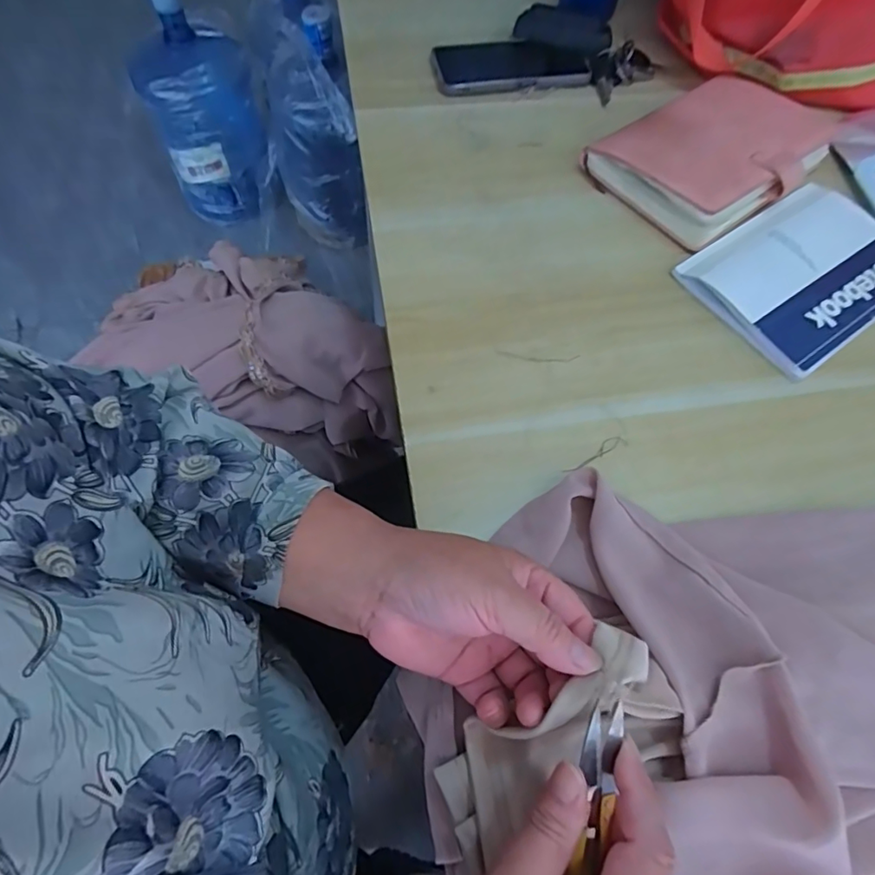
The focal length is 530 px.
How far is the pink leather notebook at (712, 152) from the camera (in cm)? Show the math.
Edges: (661, 231), (837, 114)
Physical size across the view ~ 20.3 cm
Apparent size = sqrt((837 - 661)**2 + (231 - 114)**2) = 211 px
Distance from the camera = focal length * physical size / apparent size = 530 * 20.3 / 211 = 51.0 cm
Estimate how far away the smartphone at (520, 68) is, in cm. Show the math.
Edges: (433, 72), (585, 61)
Physical size across the view ~ 16.6 cm
Apparent size = sqrt((585 - 433)**2 + (72 - 61)**2) = 152 px
Distance from the camera = focal length * physical size / apparent size = 530 * 16.6 / 152 = 57.9 cm
